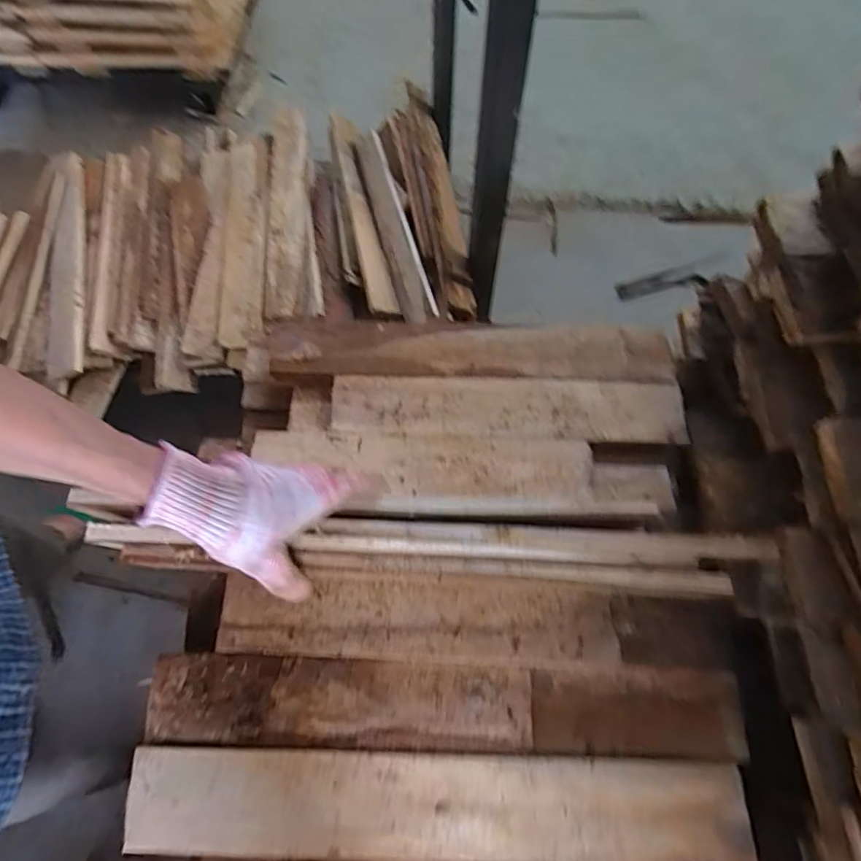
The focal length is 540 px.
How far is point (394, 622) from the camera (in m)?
0.48
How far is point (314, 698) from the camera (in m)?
0.46
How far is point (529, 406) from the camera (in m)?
0.56
